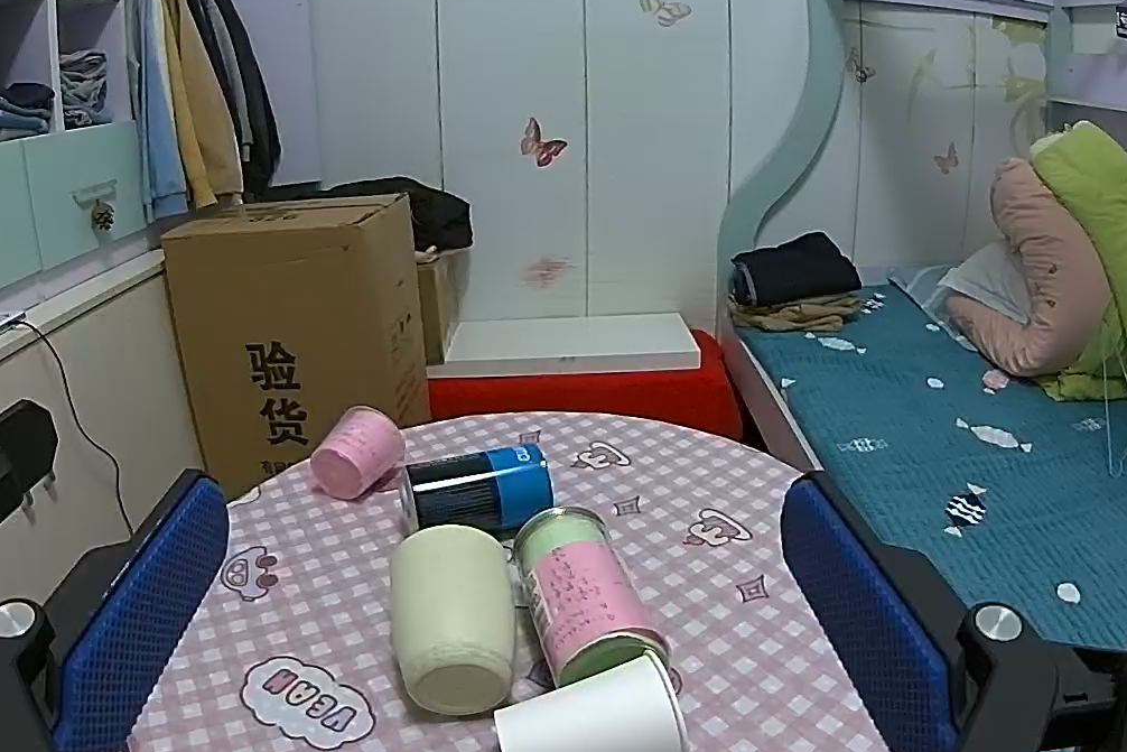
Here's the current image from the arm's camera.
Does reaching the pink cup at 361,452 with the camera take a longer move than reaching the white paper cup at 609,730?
Yes.
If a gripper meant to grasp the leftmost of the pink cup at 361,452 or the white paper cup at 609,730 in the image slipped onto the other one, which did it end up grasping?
The white paper cup.
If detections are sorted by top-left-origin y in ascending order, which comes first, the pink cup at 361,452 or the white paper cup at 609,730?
The pink cup.
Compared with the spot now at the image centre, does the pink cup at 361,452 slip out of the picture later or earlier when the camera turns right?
Earlier.
